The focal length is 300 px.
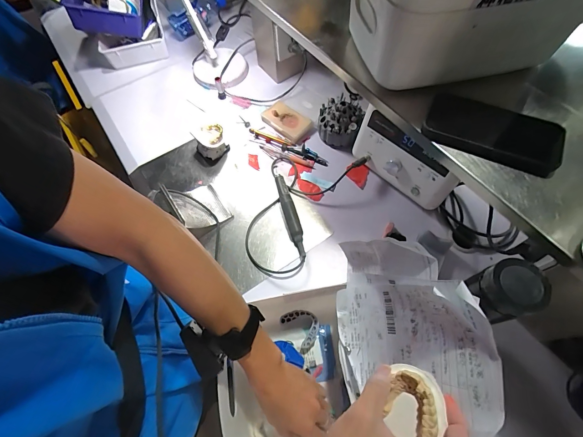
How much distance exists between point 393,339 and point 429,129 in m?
0.28

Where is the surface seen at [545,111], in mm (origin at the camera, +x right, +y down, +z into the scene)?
(357, -150, 421)

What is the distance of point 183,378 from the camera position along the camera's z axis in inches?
16.96

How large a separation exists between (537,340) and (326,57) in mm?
582

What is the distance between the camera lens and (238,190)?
71.5 centimetres

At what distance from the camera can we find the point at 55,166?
0.742ft

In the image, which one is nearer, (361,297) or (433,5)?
(433,5)

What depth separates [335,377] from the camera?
1.587 feet

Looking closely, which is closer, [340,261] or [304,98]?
[340,261]

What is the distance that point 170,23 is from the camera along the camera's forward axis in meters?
0.88

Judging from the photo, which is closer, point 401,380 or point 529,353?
point 401,380

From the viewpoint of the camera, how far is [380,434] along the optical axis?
0.24 metres

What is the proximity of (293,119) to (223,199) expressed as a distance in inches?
10.47

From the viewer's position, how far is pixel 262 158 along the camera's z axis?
0.71 meters

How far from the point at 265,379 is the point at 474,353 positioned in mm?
241

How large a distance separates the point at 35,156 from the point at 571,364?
2.421 ft

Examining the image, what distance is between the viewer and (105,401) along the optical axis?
0.778 ft

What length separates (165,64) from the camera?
0.85 meters

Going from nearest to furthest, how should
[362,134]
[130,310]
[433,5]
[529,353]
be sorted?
[433,5], [130,310], [529,353], [362,134]

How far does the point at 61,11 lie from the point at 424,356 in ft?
4.71

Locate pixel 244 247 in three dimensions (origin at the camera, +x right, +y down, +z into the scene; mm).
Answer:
(-95, 58, 605)

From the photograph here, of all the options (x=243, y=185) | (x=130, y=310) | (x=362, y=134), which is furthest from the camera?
(x=243, y=185)

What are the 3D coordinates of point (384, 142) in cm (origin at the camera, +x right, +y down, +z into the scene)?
(18.7, -15.2, 60.1)
